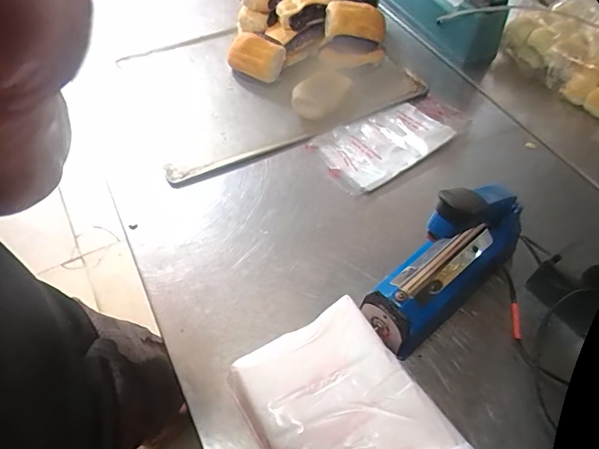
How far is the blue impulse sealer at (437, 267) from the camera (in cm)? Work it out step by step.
Edge pixels: (372, 327), (509, 190)
Physical size ≈ 20.0 cm
Apparent size = √((509 - 372)² + (327 - 190)²) = 194 px
Focal length ≈ 450 px
Distance = focal length · physical size / apparent size = 450 · 20.0 / 194 = 46.4 cm
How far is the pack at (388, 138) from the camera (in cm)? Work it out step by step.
Edge pixels: (330, 172), (463, 113)
Physical size ≈ 22.4 cm
Apparent size = √((463 - 330)² + (172 - 113)²) = 145 px
Distance = focal length · physical size / apparent size = 450 · 22.4 / 145 = 69.5 cm
